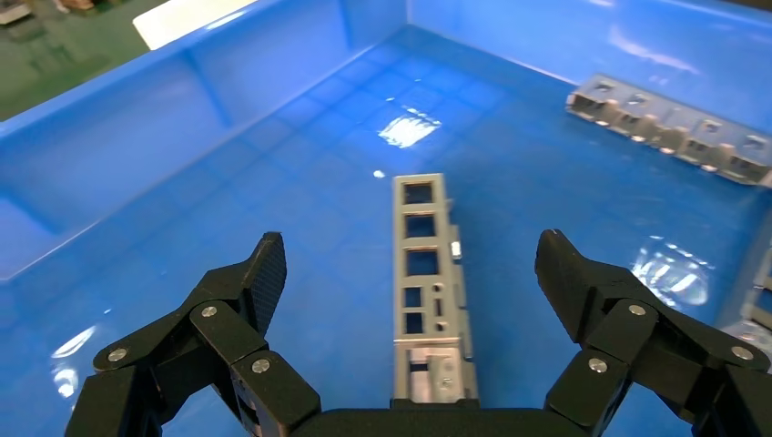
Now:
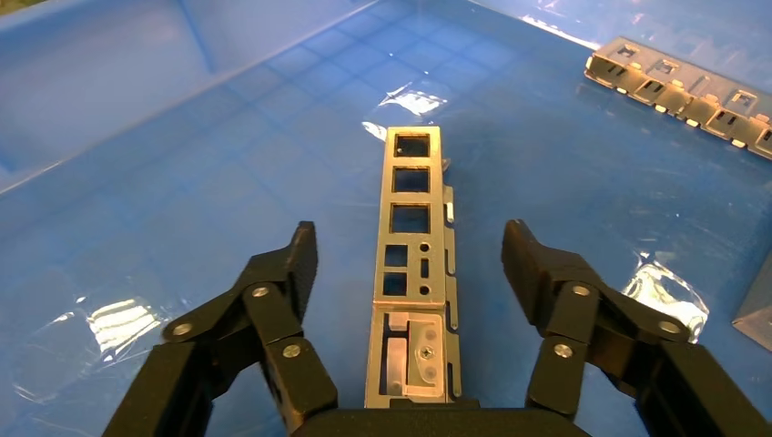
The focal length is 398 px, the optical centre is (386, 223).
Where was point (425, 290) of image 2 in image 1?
[440, 327]
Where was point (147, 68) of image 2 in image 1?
[170, 131]
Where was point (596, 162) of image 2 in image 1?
[584, 193]
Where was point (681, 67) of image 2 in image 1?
[653, 100]
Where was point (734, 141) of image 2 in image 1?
[704, 166]
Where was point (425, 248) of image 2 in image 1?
[437, 288]
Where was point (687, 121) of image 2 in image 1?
[662, 149]
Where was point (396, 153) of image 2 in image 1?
[404, 201]
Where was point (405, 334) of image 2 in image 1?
[426, 367]
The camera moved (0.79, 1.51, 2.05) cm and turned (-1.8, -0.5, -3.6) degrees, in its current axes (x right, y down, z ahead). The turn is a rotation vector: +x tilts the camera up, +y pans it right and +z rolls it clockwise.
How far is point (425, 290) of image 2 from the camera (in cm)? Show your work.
Match in image 1: (440, 327)
Lens distortion: small
With the camera's turn undone = (440, 327) rotated by (1.8, 0.5, 3.6) degrees = (437, 317)
Parallax in y = 317 - 290 = 27 px
Pixels from centre = 317 - 223 = 94 px
Depth = (focal length * move down - pixels from centre * move ahead) / parallax = (398 * 1.51 - 94 * 2.05) / 27 = (600.98 - 192.7) / 27 = 408.28 / 27 = 15.1 cm
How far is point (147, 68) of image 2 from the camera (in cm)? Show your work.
Match in image 1: (170, 131)
Lens distortion: small
With the camera's turn undone = (170, 131) rotated by (1.8, 0.5, 3.6) degrees = (179, 105)
Parallax in y = 105 - 68 = 37 px
Pixels from centre = 105 - 223 = -118 px
Depth = (focal length * move down - pixels from centre * move ahead) / parallax = (398 * 1.51 - (-118) * 2.05) / 37 = (600.98 - (-241.9)) / 37 = 842.88 / 37 = 22.8 cm
